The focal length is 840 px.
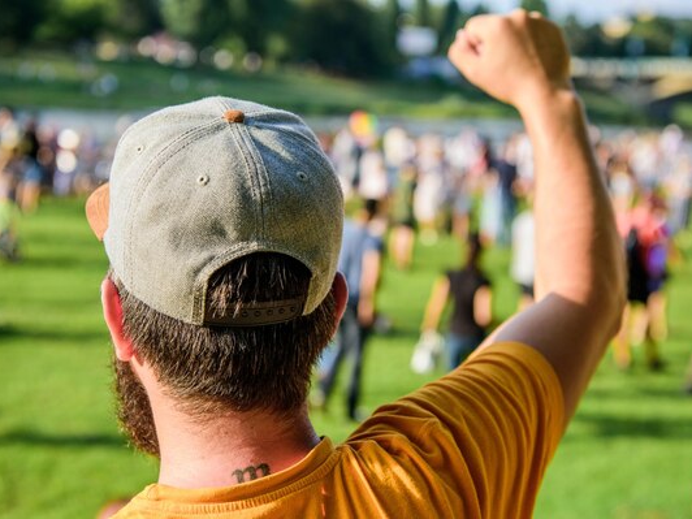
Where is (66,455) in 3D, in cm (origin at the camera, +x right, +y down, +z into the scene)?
(-186, 131, 567)

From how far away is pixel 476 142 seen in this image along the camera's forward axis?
24871 millimetres

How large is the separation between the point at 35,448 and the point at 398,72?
2291 inches

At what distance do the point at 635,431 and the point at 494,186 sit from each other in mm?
8743

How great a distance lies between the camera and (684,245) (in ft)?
55.4

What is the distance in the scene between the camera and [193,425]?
109 cm

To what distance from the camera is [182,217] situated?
1.02m

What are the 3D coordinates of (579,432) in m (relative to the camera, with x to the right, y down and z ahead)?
(1.80, 1.34, 6.50)

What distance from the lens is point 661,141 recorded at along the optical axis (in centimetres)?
2714

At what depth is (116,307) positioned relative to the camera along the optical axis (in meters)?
1.12

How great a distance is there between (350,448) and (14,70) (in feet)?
157

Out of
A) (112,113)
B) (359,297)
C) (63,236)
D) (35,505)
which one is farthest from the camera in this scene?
(112,113)

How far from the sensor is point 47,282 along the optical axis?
10.7 m

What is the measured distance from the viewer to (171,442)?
111cm

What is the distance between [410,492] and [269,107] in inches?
22.2

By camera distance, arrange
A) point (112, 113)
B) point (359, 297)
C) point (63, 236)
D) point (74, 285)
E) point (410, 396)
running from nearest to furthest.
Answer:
point (410, 396)
point (359, 297)
point (74, 285)
point (63, 236)
point (112, 113)

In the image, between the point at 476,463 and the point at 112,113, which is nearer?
the point at 476,463

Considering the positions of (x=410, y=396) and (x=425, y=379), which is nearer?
(x=410, y=396)

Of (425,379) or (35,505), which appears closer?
(35,505)

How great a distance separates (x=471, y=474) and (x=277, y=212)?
18.0 inches

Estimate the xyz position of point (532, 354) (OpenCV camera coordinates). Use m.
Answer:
(0.29, 0.15, 1.32)

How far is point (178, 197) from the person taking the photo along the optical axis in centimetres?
103

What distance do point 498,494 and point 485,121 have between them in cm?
4663
